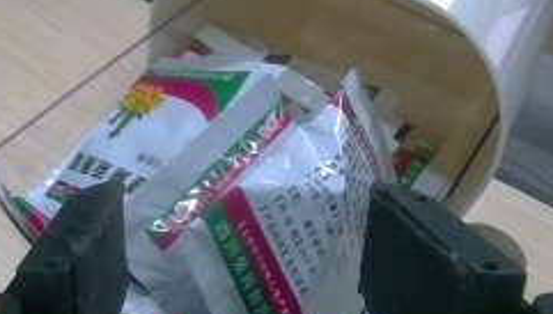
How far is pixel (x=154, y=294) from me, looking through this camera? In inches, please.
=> Pixel (x=154, y=294) sits about 4.7 inches away.
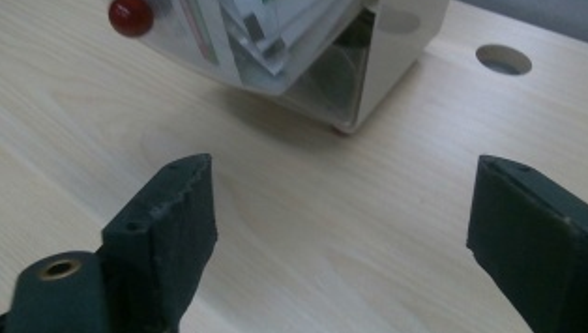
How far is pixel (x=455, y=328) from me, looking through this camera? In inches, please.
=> Pixel (x=455, y=328) sits about 7.9 inches away.
